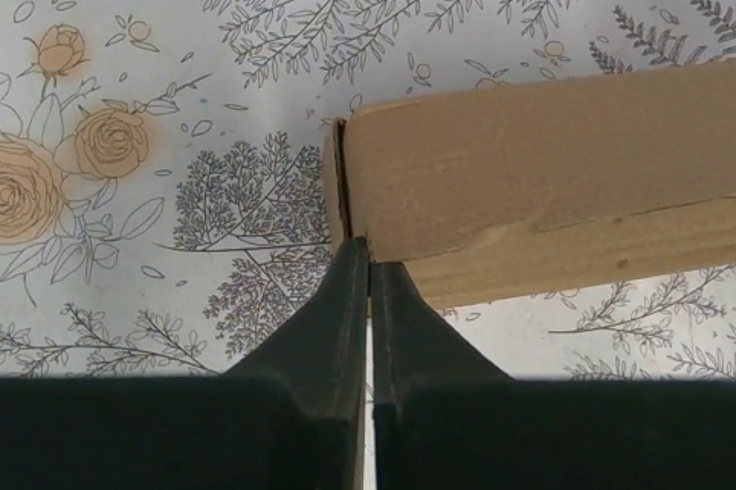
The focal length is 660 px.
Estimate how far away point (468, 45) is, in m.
0.267
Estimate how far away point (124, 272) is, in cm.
24.2
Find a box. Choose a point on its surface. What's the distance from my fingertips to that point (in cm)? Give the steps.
Where the fingertips would meet: pixel (375, 259), depth ≈ 14.9 cm
Box: pixel (555, 185), depth ≈ 14.3 cm
Ahead = object depth − fingertip depth = 14.3 − 14.9 = -0.6 cm
Right of the fingertips ≈ 3.9 cm
Down from the fingertips ≈ -1.7 cm
Total distance = √(ahead² + right² + down²) = √((-0.6)² + 3.9² + (-1.7)²) = 4.3 cm
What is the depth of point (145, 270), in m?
0.243
